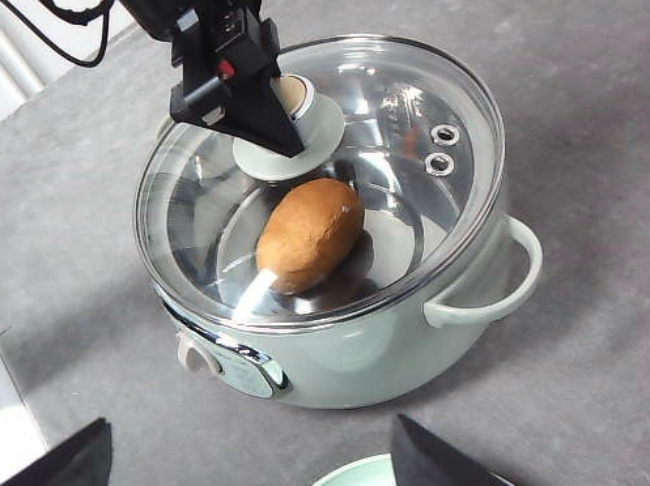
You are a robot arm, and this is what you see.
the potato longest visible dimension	82 mm
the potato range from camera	402 mm
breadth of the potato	57 mm
